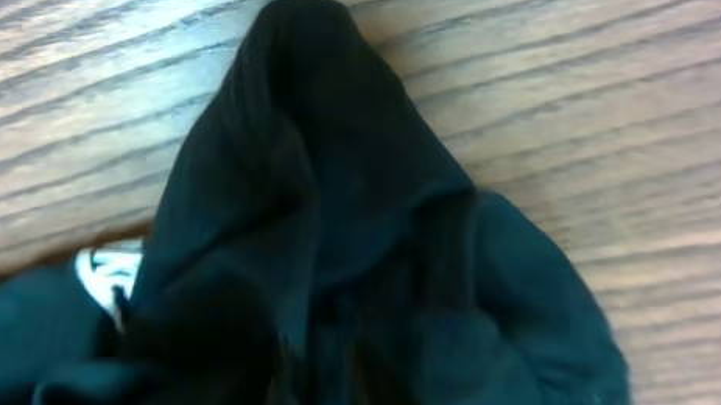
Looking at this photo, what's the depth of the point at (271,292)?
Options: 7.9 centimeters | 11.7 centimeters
11.7 centimeters
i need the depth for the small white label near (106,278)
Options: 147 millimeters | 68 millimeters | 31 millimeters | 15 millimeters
147 millimeters
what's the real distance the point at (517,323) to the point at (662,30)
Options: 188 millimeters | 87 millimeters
87 millimeters
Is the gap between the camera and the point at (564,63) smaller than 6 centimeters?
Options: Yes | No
No
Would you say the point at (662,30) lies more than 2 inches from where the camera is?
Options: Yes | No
Yes
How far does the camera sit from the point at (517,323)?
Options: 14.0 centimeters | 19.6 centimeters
14.0 centimeters
